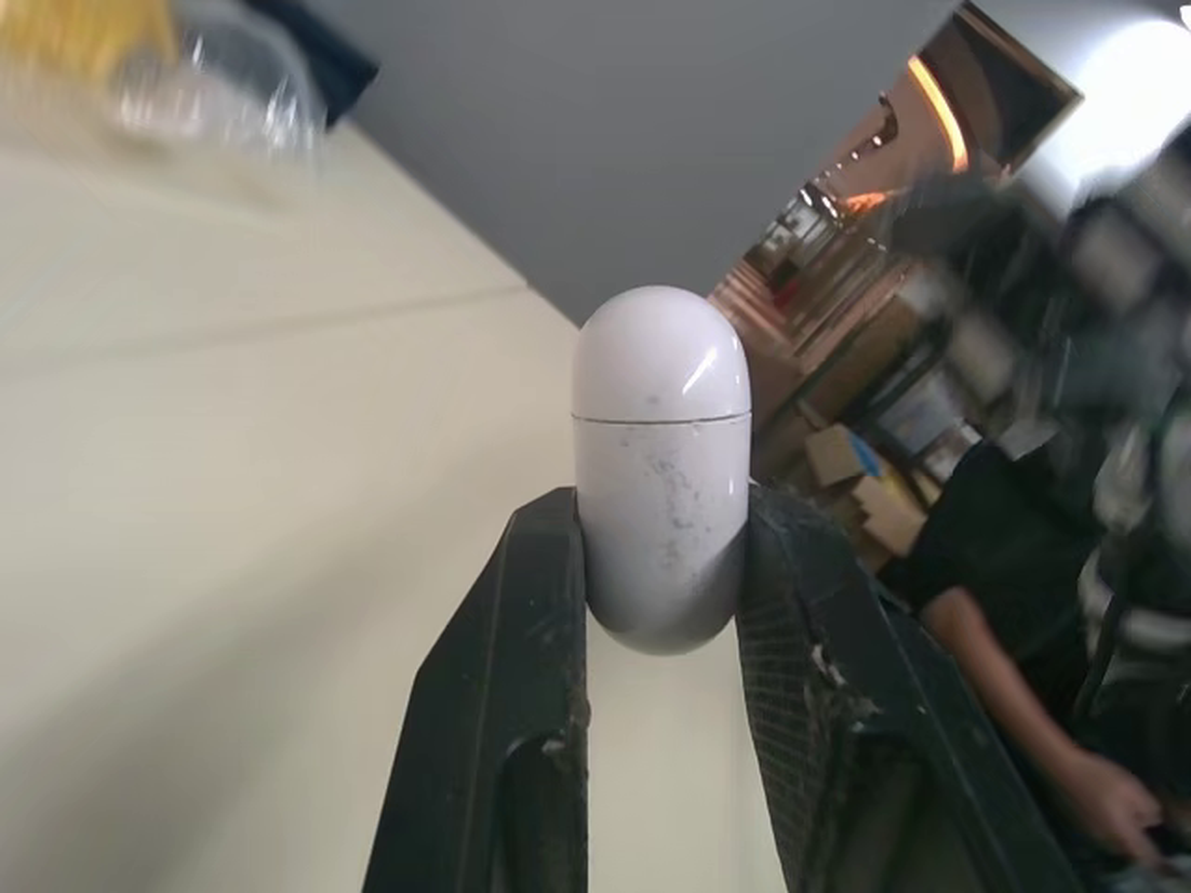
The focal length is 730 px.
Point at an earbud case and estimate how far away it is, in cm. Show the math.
Location: (663, 466)
Opposite edges: (662, 287), (662, 653)
Size in pixels = 653 - 287 = 366 px
Real size ≈ 4.2 cm
Distance from the camera = focal length * real size / size in pixels = 730 * 4.2 / 366 = 8.4 cm
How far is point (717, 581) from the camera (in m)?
0.08
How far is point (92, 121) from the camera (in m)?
0.32
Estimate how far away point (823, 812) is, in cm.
6.2
